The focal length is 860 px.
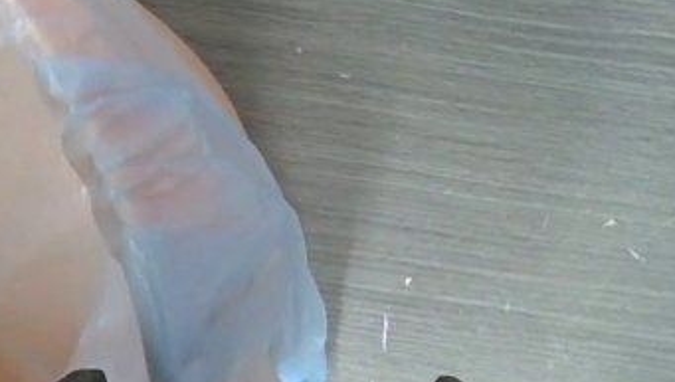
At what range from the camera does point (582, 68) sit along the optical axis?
0.362 metres

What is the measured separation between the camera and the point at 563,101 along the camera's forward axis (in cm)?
36.4

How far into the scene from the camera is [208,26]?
365mm

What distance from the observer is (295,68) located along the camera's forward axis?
365 mm

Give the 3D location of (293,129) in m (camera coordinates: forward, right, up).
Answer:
(0.368, -0.019, 0.025)

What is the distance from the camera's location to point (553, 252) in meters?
0.370

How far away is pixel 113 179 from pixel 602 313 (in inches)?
10.98

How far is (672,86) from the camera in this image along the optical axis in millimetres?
362

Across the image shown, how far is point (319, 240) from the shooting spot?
373 millimetres

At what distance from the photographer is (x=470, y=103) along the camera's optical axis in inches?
14.37

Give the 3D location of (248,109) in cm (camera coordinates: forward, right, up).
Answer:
(36.8, -3.8, 3.3)

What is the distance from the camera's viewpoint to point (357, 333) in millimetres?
377

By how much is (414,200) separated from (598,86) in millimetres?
87

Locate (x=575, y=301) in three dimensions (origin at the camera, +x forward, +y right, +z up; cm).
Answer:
(37.2, 10.1, -4.8)
